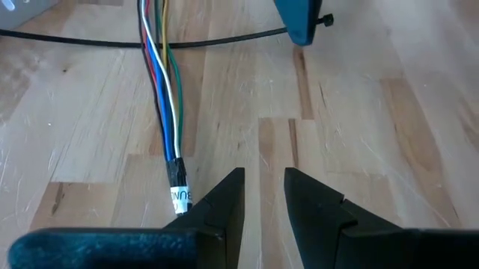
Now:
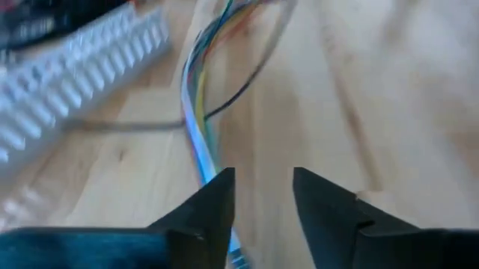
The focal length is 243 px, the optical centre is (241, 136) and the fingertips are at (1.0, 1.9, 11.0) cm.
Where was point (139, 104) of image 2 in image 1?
[87, 18]
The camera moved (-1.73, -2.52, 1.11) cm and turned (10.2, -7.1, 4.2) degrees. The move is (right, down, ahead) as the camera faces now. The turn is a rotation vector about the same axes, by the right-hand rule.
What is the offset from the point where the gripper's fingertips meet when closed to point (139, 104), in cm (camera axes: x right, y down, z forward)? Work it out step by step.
Match in image 1: (87, 18)
Lens distortion: small
Corrected for the turn = (87, 18) rotated by (-10.2, 7.1, -4.2) degrees = (128, 82)
Disparity in y = 82 − 104 = -22 px
Pixels from centre = 82 − 136 = -54 px
Depth = (focal length × move down − pixels from centre × move ahead) / disparity = (243 × (-2.52) − (-54) × 1.11) / (-22) = (-612.36 − (-59.94)) / (-22) = -552.42 / (-22) = 25.1 cm
Right of the camera = (x − centre x) × depth / focal length = (139 − 241) × 25.1 / 243 = -10.5 cm
Down from the camera = (y − centre y) × depth / focal length = (104 − 136) × 25.1 / 243 = -3.3 cm
Offset = (right, down, depth) − fingertips = (-10.5, -3.3, 25.1) − (1.0, 1.9, 11.0) = (-11.5, -5.2, 14.1) cm
Between the fingers? no
